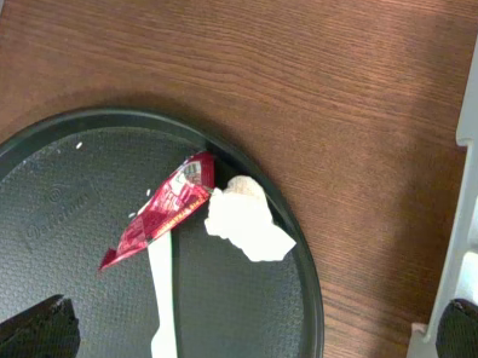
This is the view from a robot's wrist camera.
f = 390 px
> Distance, please: fingertips to the shallow black tray seen at (47, 198). I need it in centimetres. Answer in JSON.
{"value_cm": 33.6}
> Where's the red wrapper seen at (182, 194) relative to the claw, left or right? Answer in JSON.
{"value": "left"}
> How far in front of the tool tip does the red wrapper seen at (182, 194) sit along the gripper's axis, ignoring sideways offset in centimetres? Answer in JSON.
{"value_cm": 20.4}
